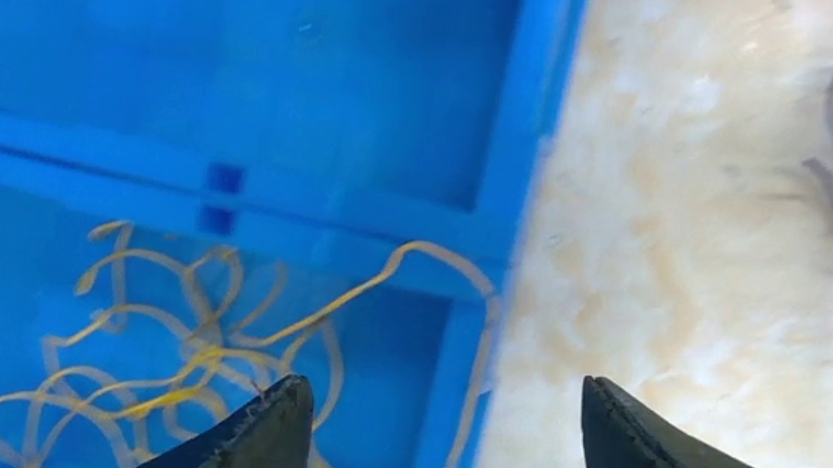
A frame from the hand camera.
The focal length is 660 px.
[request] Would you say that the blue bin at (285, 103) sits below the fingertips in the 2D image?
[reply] no
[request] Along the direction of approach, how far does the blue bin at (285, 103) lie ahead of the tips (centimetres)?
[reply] about 16.3 centimetres
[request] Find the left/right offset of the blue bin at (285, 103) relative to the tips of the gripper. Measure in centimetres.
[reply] 6.8 centimetres left
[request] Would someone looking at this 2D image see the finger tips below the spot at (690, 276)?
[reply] yes
